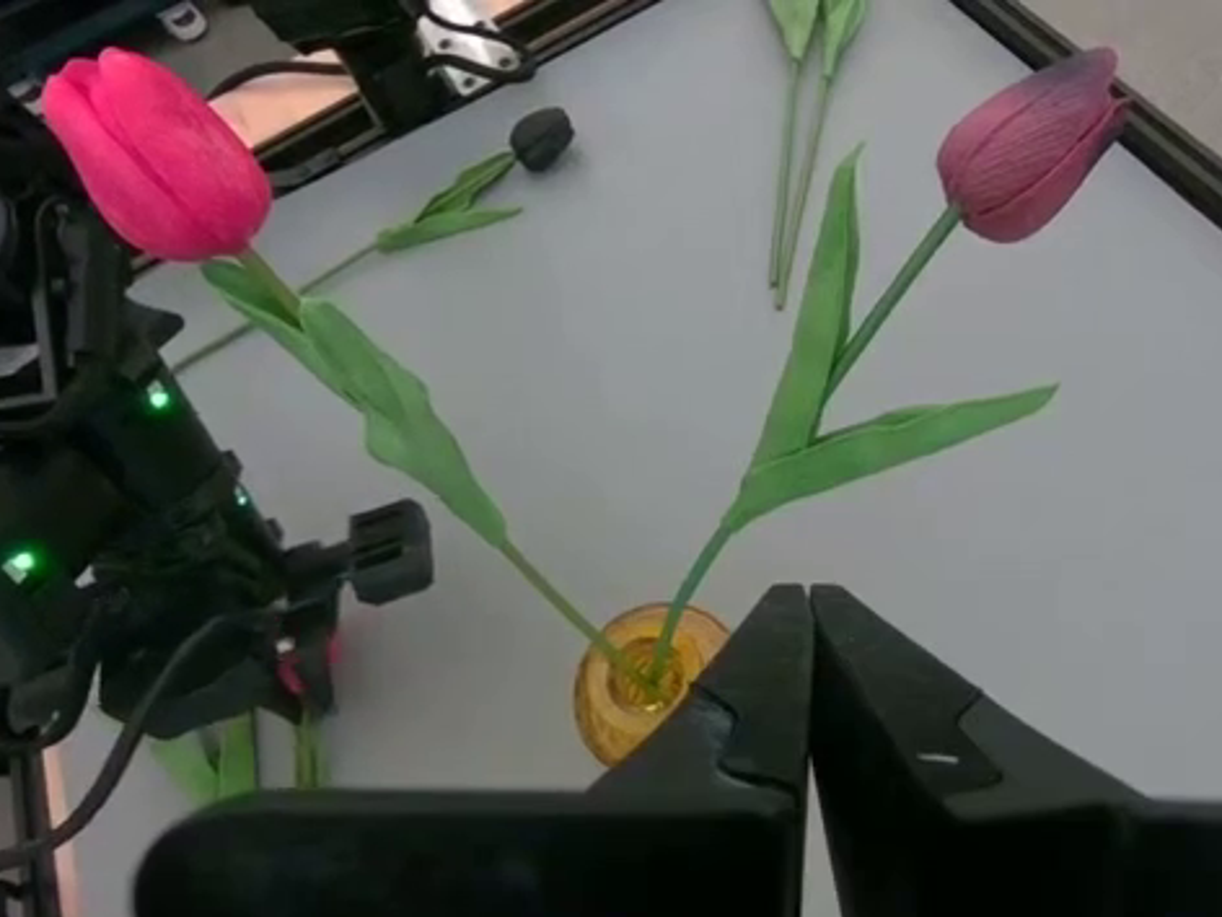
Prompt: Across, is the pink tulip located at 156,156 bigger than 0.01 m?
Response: Yep

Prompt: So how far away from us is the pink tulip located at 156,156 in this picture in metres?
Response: Approximately 0.189 m

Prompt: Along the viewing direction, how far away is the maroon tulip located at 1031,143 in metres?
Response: Approximately 0.190 m

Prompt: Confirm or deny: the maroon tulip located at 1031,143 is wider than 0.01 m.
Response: Yep

